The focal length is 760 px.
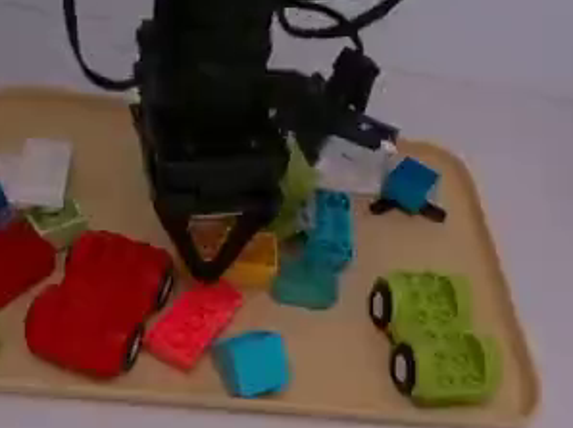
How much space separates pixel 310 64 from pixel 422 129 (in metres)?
0.121

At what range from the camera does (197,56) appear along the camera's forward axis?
35.1cm

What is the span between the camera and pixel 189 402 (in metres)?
0.406

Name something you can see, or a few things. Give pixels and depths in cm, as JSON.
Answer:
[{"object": "parts tray", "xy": [343, 357], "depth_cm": 45.7}]

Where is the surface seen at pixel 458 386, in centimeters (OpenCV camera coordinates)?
(10.0, 10.1, 43.6)

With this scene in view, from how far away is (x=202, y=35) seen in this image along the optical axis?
0.345 meters

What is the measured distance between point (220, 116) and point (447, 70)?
16.43 inches

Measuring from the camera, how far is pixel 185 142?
373 mm

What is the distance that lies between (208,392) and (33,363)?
0.320 ft

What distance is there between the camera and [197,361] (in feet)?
1.409

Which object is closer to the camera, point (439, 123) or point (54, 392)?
point (54, 392)

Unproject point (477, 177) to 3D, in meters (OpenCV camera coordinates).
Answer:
(0.157, -0.029, 0.630)

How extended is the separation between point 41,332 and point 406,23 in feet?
1.495

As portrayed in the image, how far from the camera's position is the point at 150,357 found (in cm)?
42.6

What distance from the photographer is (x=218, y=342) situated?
43.5cm

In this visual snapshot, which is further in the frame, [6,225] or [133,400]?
[6,225]

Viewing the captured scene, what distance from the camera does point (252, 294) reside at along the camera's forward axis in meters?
0.478

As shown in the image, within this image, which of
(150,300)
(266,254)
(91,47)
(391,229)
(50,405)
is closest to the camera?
(50,405)
